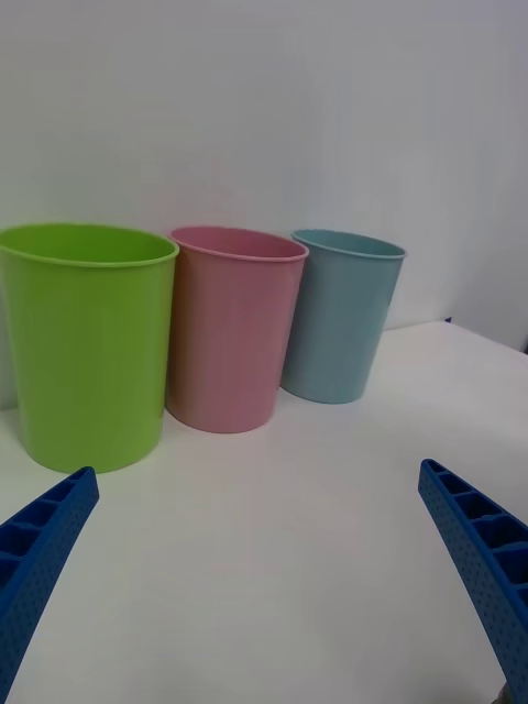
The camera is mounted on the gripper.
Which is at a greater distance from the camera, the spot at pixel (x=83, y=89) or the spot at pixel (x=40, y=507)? The spot at pixel (x=83, y=89), I'd say.
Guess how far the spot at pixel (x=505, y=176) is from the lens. It's roughly 94.4 cm from the lens.
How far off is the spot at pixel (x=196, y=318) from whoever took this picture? 48.3 cm.
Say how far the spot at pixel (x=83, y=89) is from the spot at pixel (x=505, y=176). Somewhere around 89.0 cm.
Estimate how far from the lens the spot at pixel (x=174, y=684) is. The depth is 28.3 cm.
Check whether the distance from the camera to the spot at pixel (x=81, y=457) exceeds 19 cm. Yes
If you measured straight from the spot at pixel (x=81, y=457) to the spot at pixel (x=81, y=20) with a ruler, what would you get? Approximately 42.5 cm.
